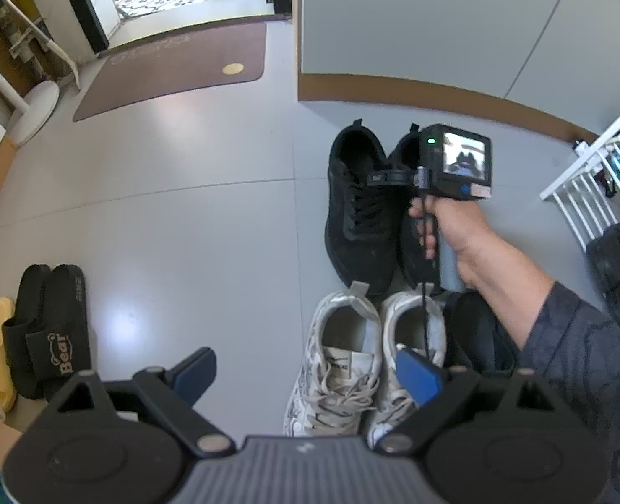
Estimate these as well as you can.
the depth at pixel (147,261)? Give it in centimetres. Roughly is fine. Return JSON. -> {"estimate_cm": 50}
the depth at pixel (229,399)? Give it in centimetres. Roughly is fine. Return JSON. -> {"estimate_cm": 42}
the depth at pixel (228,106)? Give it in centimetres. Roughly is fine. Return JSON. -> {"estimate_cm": 64}
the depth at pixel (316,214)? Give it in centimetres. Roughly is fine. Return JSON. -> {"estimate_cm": 54}
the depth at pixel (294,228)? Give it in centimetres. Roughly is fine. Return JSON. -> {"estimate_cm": 53}
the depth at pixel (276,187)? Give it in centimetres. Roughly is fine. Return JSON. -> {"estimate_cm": 56}
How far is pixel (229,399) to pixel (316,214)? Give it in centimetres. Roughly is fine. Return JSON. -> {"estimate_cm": 34}
